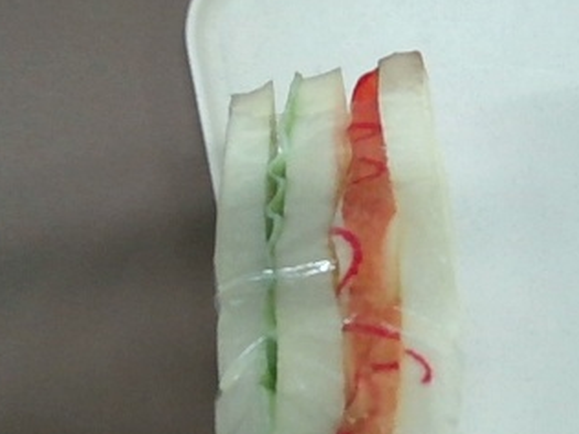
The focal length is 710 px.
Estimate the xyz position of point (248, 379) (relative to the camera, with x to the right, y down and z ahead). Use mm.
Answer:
(-7, 30, 133)

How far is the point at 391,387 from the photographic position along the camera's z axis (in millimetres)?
122

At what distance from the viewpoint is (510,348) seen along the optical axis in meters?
0.297

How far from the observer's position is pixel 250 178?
15.5 cm

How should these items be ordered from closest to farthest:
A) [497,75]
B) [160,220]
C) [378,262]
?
[378,262] < [497,75] < [160,220]

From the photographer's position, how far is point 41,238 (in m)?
0.319

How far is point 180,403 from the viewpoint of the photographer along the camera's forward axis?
321 millimetres

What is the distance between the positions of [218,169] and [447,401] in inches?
7.62

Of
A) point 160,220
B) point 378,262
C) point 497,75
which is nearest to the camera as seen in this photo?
point 378,262

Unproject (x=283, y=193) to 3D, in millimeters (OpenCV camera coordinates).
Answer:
(-1, -5, 147)

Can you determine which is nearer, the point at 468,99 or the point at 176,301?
the point at 468,99

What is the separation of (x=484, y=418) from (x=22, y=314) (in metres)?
0.206

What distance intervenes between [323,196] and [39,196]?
0.669 ft

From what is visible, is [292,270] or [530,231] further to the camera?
[530,231]

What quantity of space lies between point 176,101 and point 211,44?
28mm

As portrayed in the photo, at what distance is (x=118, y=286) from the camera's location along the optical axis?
31.7 centimetres

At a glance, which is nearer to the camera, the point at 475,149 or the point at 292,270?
the point at 292,270

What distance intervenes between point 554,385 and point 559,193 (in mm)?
85

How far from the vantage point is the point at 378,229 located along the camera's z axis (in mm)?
137

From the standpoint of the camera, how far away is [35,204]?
1.039 ft

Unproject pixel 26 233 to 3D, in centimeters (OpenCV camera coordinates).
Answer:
(-11.0, 0.7, 31.9)

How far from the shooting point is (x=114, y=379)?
323 millimetres

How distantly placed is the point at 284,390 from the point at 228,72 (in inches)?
7.62
